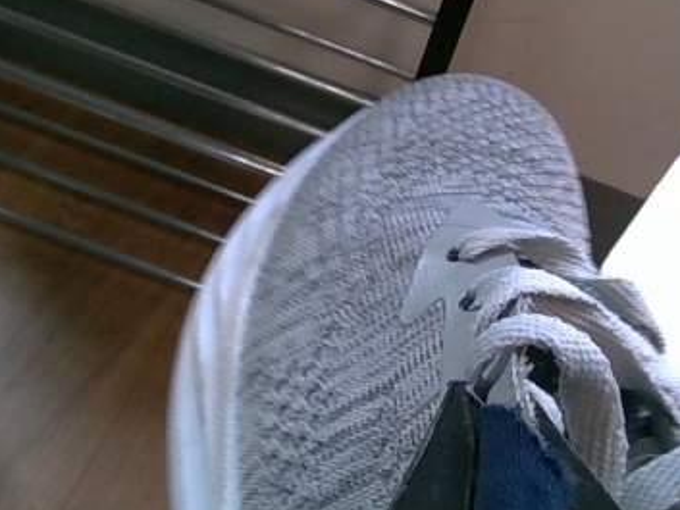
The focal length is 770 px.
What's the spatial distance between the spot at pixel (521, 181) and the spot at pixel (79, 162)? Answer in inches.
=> About 27 inches apart.
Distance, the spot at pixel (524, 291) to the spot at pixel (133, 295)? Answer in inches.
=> Around 24 inches.
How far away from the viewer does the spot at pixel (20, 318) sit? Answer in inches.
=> That's 26 inches.
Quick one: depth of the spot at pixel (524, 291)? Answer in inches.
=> 4 inches.
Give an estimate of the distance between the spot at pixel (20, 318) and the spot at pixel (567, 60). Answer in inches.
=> Straight line: 19 inches.
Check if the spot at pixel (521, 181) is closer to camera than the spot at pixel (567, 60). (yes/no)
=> yes
